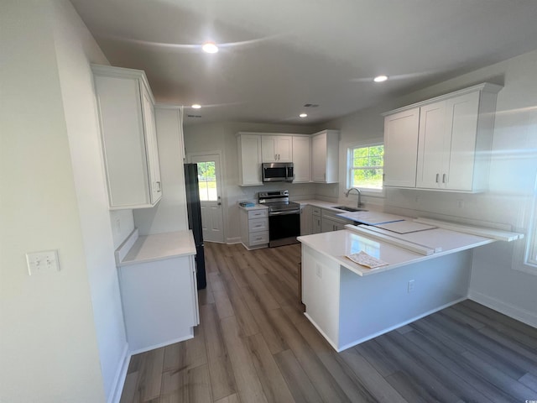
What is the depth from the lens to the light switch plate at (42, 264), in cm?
118.0
